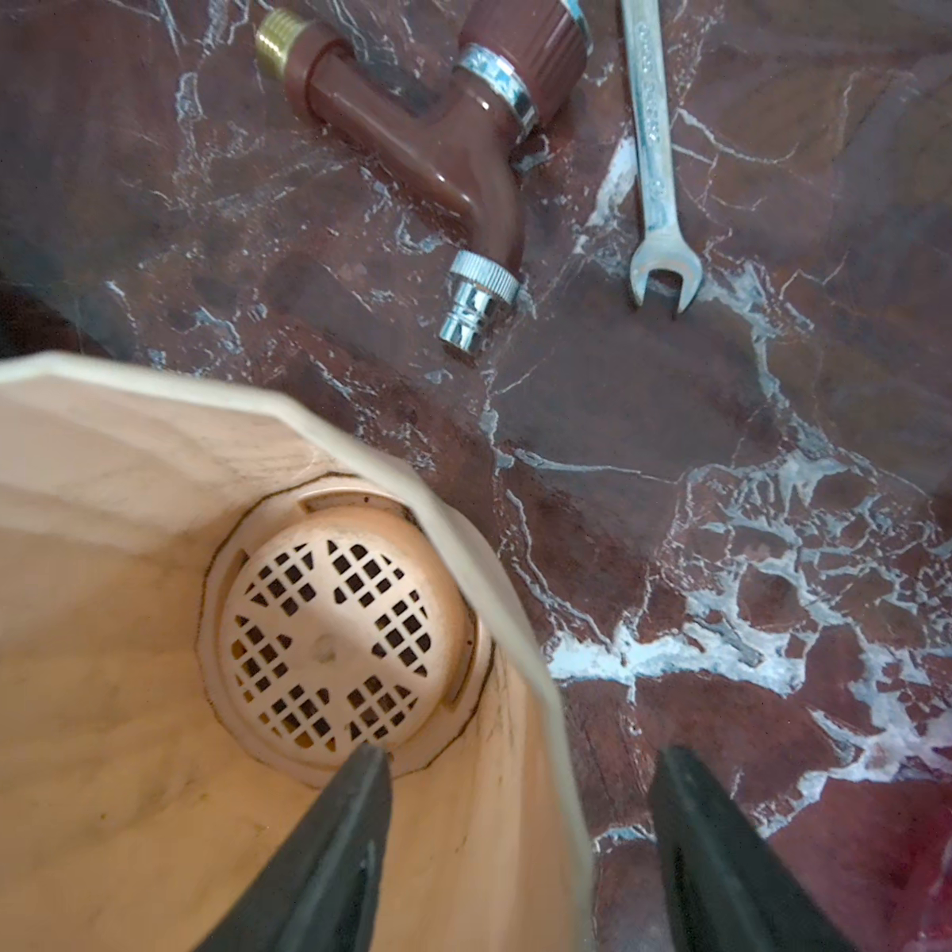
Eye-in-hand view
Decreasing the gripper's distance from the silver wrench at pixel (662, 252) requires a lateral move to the right.
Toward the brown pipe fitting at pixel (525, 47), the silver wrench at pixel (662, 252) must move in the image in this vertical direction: up.
